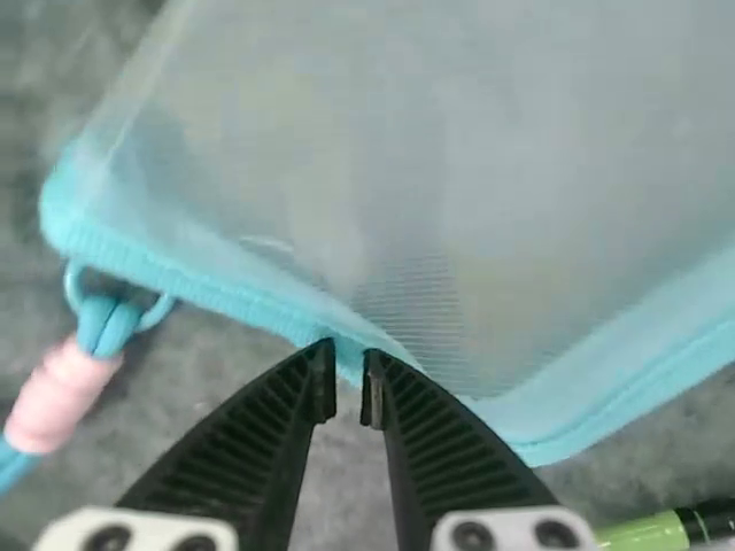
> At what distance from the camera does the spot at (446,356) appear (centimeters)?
around 13.1 cm
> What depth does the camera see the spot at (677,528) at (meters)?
around 0.140 m
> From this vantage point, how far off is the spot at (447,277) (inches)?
around 4.7 in
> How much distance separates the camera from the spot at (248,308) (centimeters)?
around 11.5 cm
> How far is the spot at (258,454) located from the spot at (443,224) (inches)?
around 2.3 in
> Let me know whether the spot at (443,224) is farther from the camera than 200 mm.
no
